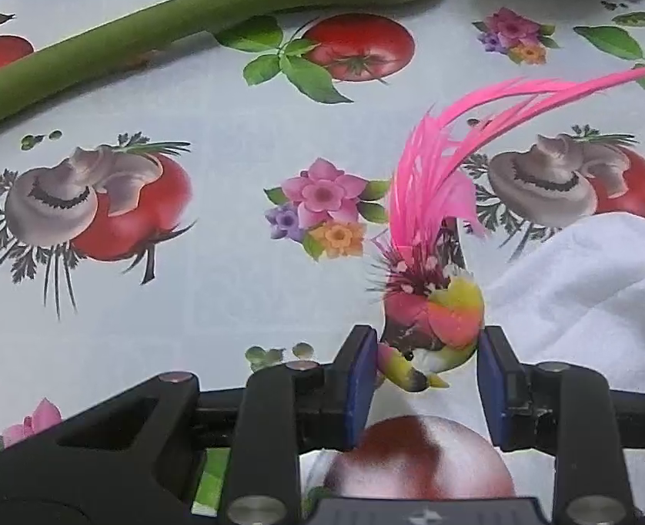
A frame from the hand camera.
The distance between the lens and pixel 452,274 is 6 in.
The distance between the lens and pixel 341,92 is 12 in.
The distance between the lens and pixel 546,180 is 11 in.
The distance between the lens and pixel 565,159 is 11 in.
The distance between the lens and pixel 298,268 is 10 in.
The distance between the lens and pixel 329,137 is 12 in.
